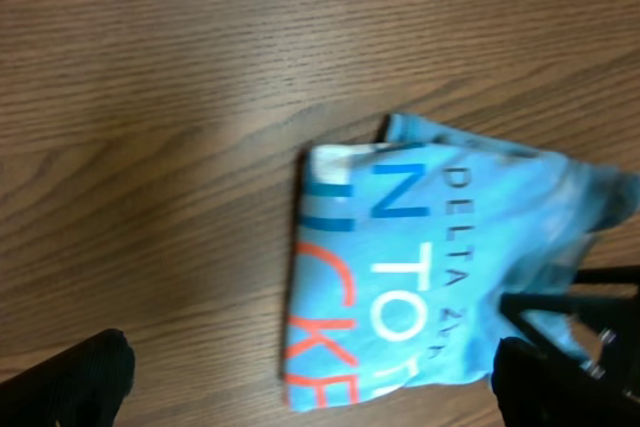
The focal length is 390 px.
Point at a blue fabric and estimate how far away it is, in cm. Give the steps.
Location: (413, 326)
Opposite edges: (455, 383), (480, 135)
Apparent size = √((480 - 455)² + (383 - 135)²) = 249 px
True size ≈ 19.7 cm
Depth = focal length · true size / apparent size = 390 · 19.7 / 249 = 30.9 cm
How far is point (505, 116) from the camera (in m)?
0.283
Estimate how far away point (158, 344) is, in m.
0.268
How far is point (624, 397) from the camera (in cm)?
6.4
